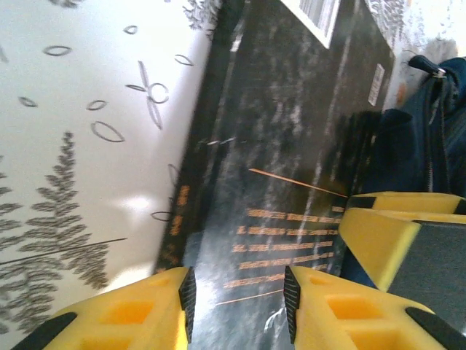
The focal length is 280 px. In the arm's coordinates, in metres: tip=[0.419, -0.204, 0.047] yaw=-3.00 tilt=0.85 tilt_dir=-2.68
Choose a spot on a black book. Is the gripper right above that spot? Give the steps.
Black book: at (287, 114)
Where the gripper would land: (204, 260)
Offset right in the image ≈ 0.044 m
Offset up in the image ≈ 0.052 m
Image right, in the arm's axes = (cos(yaw), sin(yaw)) = (cos(-3.00), sin(-3.00)) = (-0.990, -0.141)
Image up, in the arm's axes = (-sin(yaw), cos(yaw)) = (0.141, -0.990)
Move = offset right × image right + offset up × image up = 0.044 × (-0.990, -0.141) + 0.052 × (0.141, -0.990) = (-0.036, -0.058) m
Goal = tip + move = (0.419, -0.204) + (-0.036, -0.058) = (0.383, -0.262) m
Length of the move = √((-0.036)² + (-0.058)²) = 0.068 m
Lined up (within 0.02 m)? 0.068 ≥ 0.02, so no
